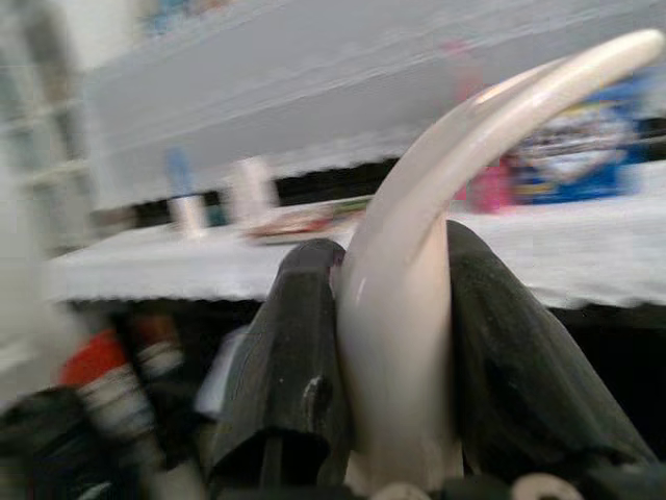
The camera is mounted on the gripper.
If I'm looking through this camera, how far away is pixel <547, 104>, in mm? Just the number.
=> 58
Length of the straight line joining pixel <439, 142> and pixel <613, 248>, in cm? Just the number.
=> 53.5
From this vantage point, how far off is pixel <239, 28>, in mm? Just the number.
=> 908
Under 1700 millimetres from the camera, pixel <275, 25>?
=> yep
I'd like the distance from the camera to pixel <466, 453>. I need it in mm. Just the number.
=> 64
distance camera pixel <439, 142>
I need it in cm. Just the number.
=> 6.1
